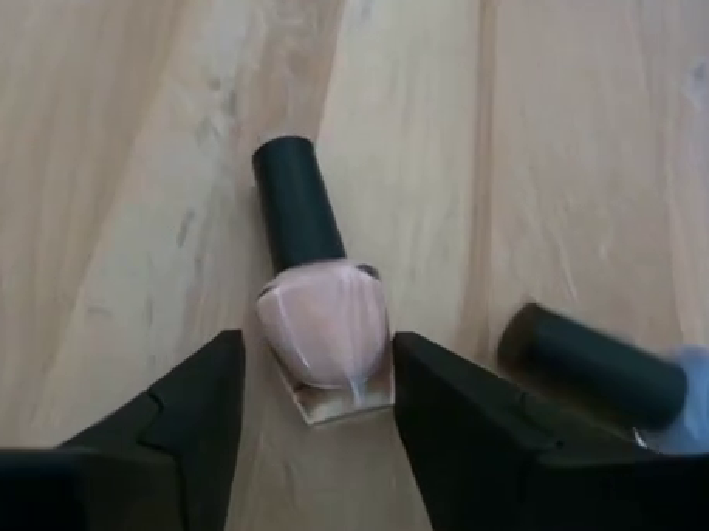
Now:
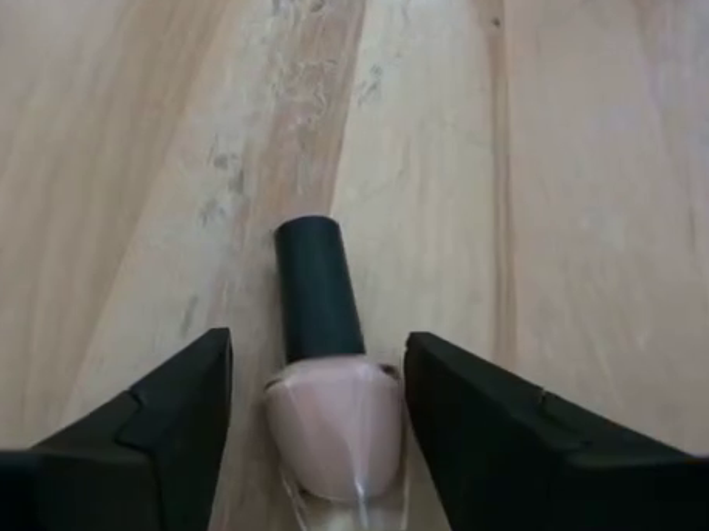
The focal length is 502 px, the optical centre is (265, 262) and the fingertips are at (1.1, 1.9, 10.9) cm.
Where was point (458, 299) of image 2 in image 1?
[438, 214]
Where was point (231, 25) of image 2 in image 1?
out of view
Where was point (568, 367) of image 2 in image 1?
[535, 276]
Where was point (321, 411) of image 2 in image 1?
[309, 313]
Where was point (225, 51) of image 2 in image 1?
out of view
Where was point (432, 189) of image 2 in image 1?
[417, 111]
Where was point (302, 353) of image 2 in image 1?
[289, 262]
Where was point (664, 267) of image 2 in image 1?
[631, 185]
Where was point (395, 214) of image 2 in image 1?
[381, 134]
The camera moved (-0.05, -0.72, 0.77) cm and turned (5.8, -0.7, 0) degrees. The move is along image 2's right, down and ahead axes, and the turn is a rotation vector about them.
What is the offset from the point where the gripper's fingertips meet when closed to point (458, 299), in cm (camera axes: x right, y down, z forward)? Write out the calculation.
Same point in image 1: (438, 214)
Lens distortion: small
With the camera's turn undone = (438, 214) rotated by (-5.8, 0.7, 0) degrees = (444, 265)
Parallax in y = 265 − 299 = -34 px
Pixels from centre = 265 − 262 = 3 px
Depth = (focal length × move down − pixels from centre × move ahead) / parallax = (502 × (-0.72) − 3 × 0.77) / (-34) = (-361.44 − 2.31) / (-34) = -363.75 / (-34) = 10.7 cm
Right of the camera = (x − centre x) × depth / focal length = (458 − 265) × 10.7 / 502 = 4.1 cm
Down from the camera = (y − centre y) × depth / focal length = (299 − 262) × 10.7 / 502 = 0.8 cm
From the fingertips = (right, down, depth) − fingertips = (4.1, 0.8, 10.7) − (1.1, 1.9, 10.9) = (3.0, -1.1, -0.2) cm
Is that point where the fingertips would close? maybe
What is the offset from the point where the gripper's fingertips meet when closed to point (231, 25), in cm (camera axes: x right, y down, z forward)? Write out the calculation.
Same point in image 1: out of view, so can't triangulate
Depth by eye ≈ 13.7 cm
Right of the camera = (x − centre x) × depth / focal length = (231 − 265) × 13.7 / 502 = -0.9 cm
Down from the camera = (y − centre y) × depth / focal length = (25 − 262) × 13.7 / 502 = -6.5 cm
From the fingertips = (right, down, depth) − fingertips = (-0.9, -6.5, 13.7) − (1.1, 1.9, 10.9) = (-2.0, -8.4, 2.8) cm
Is that point where the fingertips would close? no
